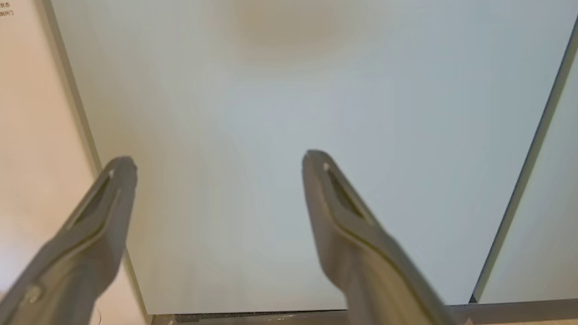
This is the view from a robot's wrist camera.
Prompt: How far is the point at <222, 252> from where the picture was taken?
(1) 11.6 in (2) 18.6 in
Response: (2) 18.6 in

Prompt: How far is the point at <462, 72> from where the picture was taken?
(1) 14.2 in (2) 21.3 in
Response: (1) 14.2 in

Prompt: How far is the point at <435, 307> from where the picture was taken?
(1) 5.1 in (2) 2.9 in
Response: (2) 2.9 in

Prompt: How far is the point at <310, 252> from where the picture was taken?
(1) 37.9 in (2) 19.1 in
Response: (2) 19.1 in

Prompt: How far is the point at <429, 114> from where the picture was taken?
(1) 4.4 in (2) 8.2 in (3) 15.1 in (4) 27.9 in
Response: (3) 15.1 in

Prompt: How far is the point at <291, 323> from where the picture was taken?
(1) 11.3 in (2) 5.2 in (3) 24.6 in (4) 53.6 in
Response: (3) 24.6 in

